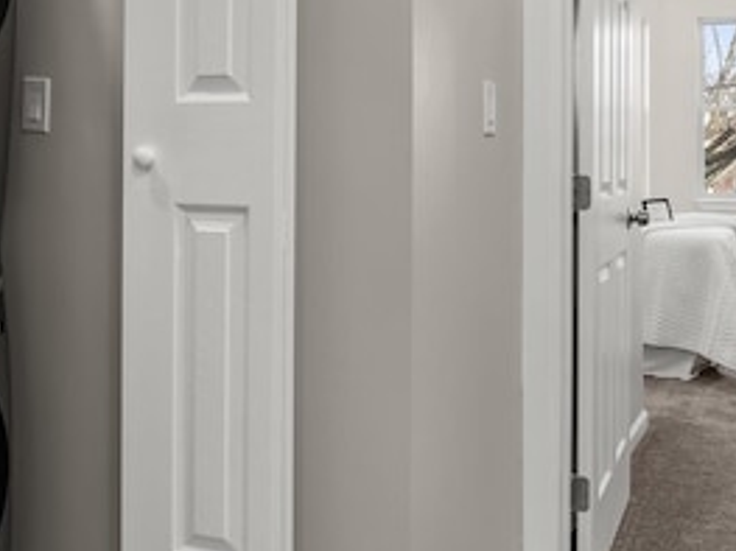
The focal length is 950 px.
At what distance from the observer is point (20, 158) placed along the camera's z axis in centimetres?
206

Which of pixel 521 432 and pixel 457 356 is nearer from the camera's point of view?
pixel 457 356

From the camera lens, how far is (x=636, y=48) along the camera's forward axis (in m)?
3.29

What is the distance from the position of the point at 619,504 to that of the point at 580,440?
0.58 m

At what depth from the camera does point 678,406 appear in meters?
4.30

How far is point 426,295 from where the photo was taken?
1.74m

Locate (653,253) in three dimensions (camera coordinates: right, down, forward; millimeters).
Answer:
(1445, -127, 4846)

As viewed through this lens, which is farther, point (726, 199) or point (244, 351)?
point (726, 199)

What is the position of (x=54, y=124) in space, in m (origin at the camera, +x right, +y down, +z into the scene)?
(-0.67, -0.33, 2.02)

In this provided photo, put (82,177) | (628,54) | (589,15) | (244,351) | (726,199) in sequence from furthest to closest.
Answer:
(726,199) → (628,54) → (589,15) → (82,177) → (244,351)

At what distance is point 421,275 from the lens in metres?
1.70

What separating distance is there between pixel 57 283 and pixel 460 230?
868 mm

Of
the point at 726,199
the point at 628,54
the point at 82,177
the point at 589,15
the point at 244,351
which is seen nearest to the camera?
the point at 244,351

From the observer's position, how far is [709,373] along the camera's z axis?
496 cm

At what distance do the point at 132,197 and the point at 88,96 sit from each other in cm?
39

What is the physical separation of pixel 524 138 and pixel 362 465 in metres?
0.90

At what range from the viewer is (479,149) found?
1992 mm

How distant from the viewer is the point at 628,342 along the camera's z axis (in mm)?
3010

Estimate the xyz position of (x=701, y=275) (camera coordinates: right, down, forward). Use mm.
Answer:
(1639, -15, 4730)

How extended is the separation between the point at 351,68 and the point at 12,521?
4.15ft

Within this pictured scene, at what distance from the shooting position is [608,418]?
2672 millimetres

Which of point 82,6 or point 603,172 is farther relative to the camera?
point 603,172

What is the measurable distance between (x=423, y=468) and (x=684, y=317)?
3315 mm
